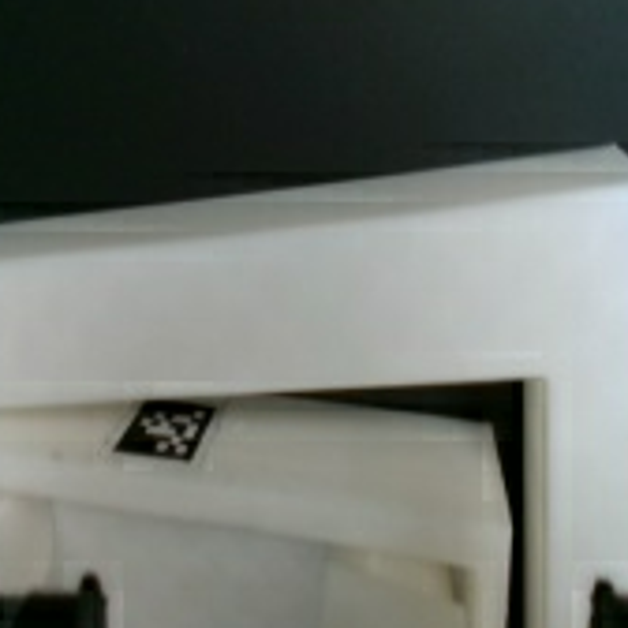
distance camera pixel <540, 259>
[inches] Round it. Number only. 4
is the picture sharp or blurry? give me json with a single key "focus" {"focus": "blurry"}
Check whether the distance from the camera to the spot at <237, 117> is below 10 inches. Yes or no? Yes
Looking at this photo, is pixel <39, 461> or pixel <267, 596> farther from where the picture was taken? pixel <267, 596>
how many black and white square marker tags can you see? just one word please one
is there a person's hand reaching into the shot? no, there's no hand in view.
